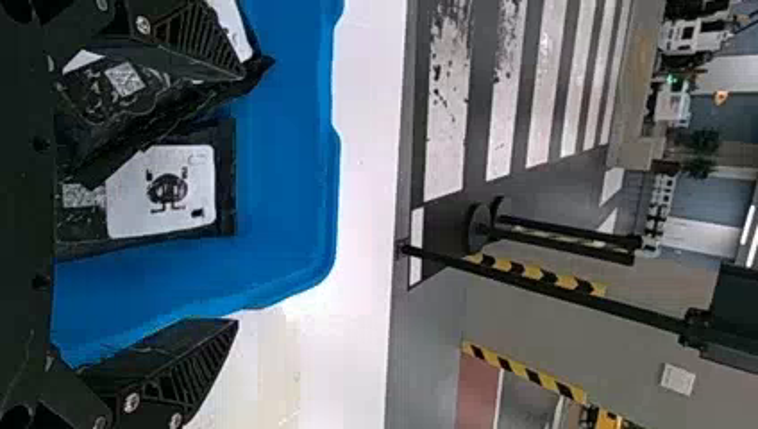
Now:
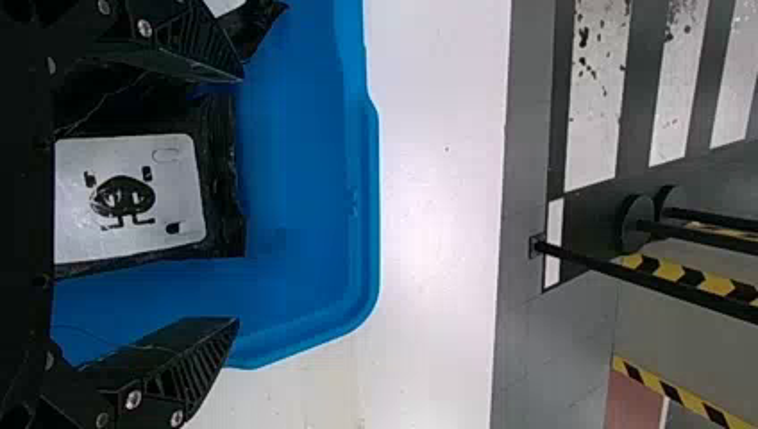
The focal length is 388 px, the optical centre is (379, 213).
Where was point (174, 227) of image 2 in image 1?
[196, 213]
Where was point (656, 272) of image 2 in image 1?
[494, 265]
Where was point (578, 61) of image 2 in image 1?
[433, 92]
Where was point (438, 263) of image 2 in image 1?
[354, 247]
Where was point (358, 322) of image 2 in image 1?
[323, 277]
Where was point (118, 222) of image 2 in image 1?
[162, 207]
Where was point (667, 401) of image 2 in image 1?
[502, 372]
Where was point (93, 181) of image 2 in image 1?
[151, 176]
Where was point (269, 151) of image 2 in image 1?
[247, 159]
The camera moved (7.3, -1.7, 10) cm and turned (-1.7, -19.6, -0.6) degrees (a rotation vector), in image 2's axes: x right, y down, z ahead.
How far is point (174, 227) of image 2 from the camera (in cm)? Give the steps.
Match in image 1: (196, 213)
Lens distortion: small
Without the rotation = (196, 213) rotated by (1.7, 19.6, 0.6) degrees = (341, 201)
Parallax in x = 341 - 174 = 167 px
Pixels from centre = 341 - 379 = -38 px
Depth = (focal length * move right - pixels from centre * move ahead) / parallax = (388 * 7.3 - (-38) * 10) / 167 = (2832.4 - (-380)) / 167 = 3212.4 / 167 = 19.2 cm
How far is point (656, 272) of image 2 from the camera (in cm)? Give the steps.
Match in image 1: (494, 265)
Lens distortion: small
Without the rotation = (494, 265) rotated by (1.7, 19.6, 0.6) degrees = (660, 264)
Parallax in y = 264 - 272 = -8 px, too small to triangulate
Depth ~ 198.7 cm
